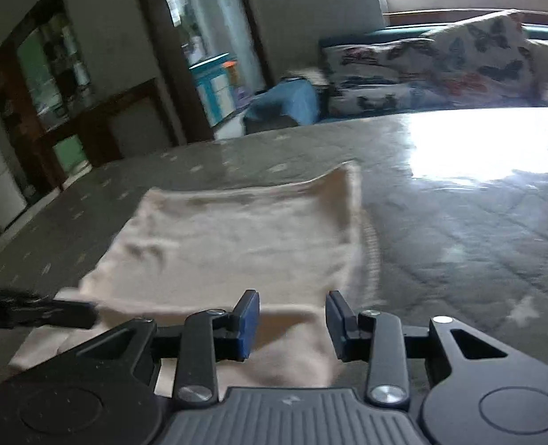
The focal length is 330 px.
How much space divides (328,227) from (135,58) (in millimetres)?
2637

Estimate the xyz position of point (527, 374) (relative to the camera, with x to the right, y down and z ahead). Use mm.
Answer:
(54, 33, 50)

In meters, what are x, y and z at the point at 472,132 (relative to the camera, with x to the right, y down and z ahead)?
(0.259, -0.119, 0.365)

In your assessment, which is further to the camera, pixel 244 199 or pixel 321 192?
pixel 244 199

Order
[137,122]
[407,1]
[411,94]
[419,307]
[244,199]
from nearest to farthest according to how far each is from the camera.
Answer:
[419,307] → [244,199] → [411,94] → [407,1] → [137,122]

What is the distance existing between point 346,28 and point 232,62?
2.263m

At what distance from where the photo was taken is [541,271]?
0.567 feet

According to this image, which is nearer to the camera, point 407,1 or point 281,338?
point 281,338

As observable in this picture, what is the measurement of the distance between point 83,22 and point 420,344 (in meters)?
3.219

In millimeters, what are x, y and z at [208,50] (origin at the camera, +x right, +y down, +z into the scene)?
(-889, -2279, 3902)

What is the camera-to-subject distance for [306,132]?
51.3 cm

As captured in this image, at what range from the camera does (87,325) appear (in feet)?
0.662

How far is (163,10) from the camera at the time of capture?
2.063m

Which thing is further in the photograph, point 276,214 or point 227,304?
point 276,214

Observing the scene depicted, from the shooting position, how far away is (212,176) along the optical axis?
18.35 inches

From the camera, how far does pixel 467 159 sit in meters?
0.315

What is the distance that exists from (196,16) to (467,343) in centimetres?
443.9

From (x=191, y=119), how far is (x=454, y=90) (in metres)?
1.945

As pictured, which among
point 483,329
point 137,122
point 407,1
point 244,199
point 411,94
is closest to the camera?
point 483,329

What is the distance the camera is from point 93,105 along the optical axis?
2255mm

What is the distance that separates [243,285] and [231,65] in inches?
151.14

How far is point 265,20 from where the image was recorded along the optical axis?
1.804 meters

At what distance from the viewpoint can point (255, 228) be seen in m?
0.324
